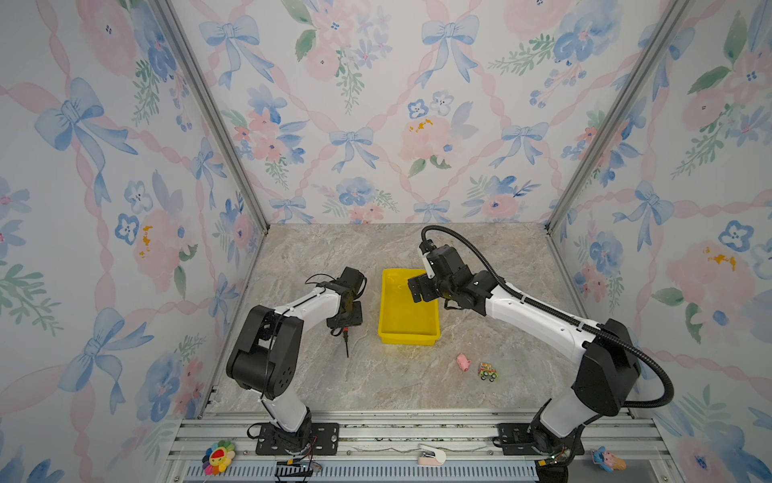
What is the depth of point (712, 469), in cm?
64.2
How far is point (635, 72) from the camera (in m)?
0.797
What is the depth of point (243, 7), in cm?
71.8
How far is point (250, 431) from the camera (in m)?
0.753
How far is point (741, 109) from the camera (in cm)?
58.2
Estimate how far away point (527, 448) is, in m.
0.735
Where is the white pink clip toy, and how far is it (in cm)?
(429, 456), 71.5 cm
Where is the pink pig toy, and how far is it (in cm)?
(462, 360), 86.0 cm
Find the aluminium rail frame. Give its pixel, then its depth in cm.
(374, 446), 75.4 cm
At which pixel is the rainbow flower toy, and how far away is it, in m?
(220, 455), 0.724 m
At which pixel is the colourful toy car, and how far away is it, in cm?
(485, 371), 84.0 cm
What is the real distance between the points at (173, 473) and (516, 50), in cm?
136.0
